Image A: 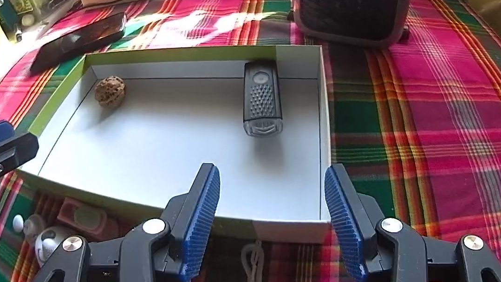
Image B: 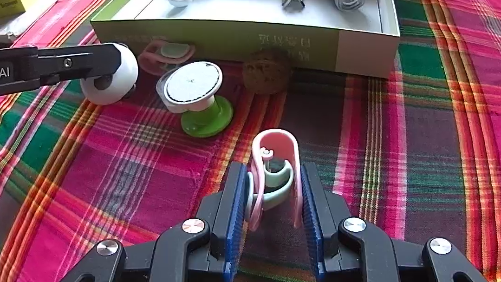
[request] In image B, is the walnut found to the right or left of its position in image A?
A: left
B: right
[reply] B
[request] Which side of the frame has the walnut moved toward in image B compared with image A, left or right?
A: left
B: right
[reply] B
